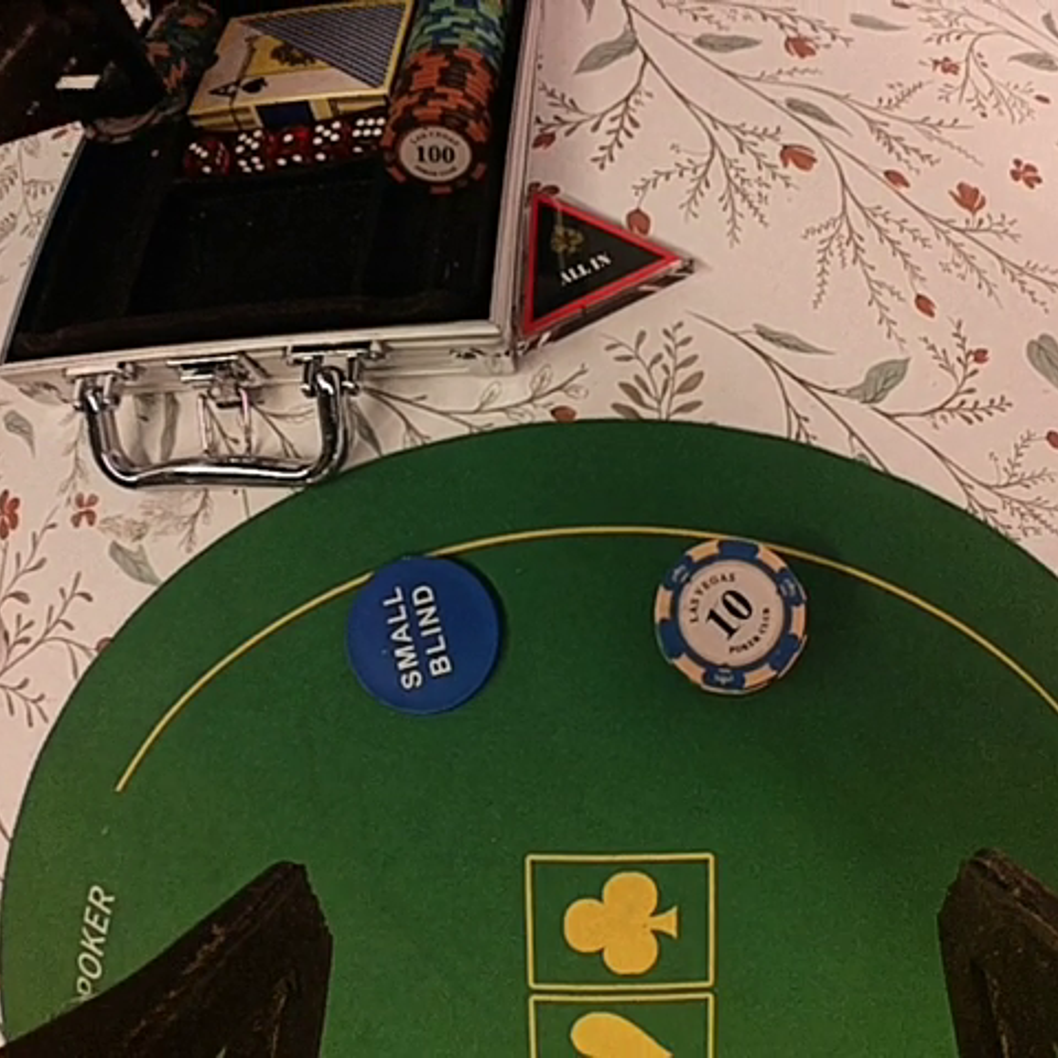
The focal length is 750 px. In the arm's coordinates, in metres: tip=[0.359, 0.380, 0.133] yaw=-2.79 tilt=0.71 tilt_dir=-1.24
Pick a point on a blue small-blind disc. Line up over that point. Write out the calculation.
Blue small-blind disc: pixel (424, 622)
Going straight down, the gripper lands at: (626, 813)
Offset right in the picture ~ -0.059 m
Offset up in the picture ~ 0.058 m
Picture right, in the arm's axes = (cos(yaw), sin(yaw)) = (cos(-2.79), sin(-2.79)) = (-0.939, -0.344)
Picture up, in the arm's axes = (-sin(yaw), cos(yaw)) = (0.344, -0.939)
Move = offset right * picture right + offset up * picture up = -0.059 * (-0.939, -0.344) + 0.058 * (0.344, -0.939) = (0.075, -0.034) m
Goal = tip + move = (0.359, 0.380) + (0.075, -0.034) = (0.434, 0.346) m
Distance to move = sqrt(0.075**2 + (-0.034)**2) = 0.082 m
Lined up to begin with (within 0.02 m)? 0.082 >= 0.02, so no
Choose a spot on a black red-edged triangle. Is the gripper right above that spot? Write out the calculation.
Black red-edged triangle: pixel (589, 265)
Going straight down, the gripper lands at: (626, 813)
Offset right in the picture ~ -0.008 m
Offset up in the picture ~ 0.176 m
Picture right, in the arm's axes = (cos(yaw), sin(yaw)) = (cos(-2.79), sin(-2.79)) = (-0.939, -0.344)
Picture up, in the arm's axes = (-sin(yaw), cos(yaw)) = (0.344, -0.939)
Move = offset right * picture right + offset up * picture up = -0.008 * (-0.939, -0.344) + 0.176 * (0.344, -0.939) = (0.068, -0.163) m
Goal = tip + move = (0.359, 0.380) + (0.068, -0.163) = (0.427, 0.217) m
Distance to move = sqrt(0.068**2 + (-0.163)**2) = 0.177 m
Lined up (within 0.02 m)? 0.177 >= 0.02, so no
